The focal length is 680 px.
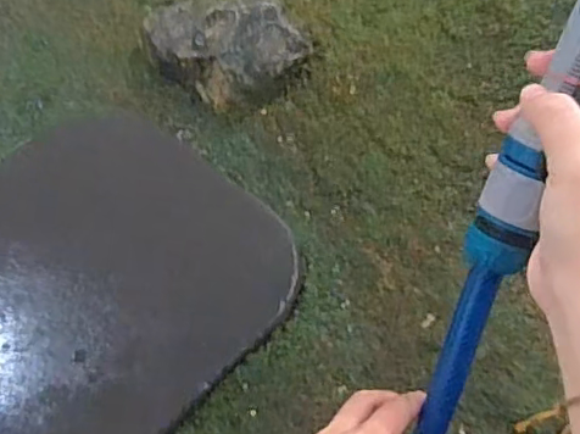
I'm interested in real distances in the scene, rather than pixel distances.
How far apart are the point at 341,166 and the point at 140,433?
419 mm

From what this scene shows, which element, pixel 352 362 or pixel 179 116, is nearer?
pixel 352 362

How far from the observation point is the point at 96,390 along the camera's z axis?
0.811 m

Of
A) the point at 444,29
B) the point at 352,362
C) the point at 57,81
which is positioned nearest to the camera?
the point at 352,362

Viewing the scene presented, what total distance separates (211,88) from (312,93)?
0.150 m

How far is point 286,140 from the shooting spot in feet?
3.152

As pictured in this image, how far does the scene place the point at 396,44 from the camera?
3.153 ft

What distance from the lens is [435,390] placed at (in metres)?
0.384

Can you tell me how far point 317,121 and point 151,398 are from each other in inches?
16.93

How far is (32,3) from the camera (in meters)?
1.145

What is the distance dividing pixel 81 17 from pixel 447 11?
599 millimetres

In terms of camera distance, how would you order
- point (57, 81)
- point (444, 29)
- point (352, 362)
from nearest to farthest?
point (352, 362) → point (444, 29) → point (57, 81)

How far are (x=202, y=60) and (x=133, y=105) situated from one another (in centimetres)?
12.8

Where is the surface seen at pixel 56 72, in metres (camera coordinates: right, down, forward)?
(-0.373, -0.233, 1.079)

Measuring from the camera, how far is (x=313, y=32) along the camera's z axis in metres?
1.014

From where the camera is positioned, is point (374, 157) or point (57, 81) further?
point (57, 81)

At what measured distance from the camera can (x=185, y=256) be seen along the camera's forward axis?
0.863 metres

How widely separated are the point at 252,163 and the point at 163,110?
17.0 cm

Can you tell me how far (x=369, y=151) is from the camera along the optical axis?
923mm

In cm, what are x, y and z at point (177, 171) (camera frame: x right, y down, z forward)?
(-14.7, -6.1, 88.9)

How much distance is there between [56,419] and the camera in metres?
0.795

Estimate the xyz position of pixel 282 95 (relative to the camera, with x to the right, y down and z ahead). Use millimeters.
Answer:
(-11, -176, 969)

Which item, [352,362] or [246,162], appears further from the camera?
[246,162]
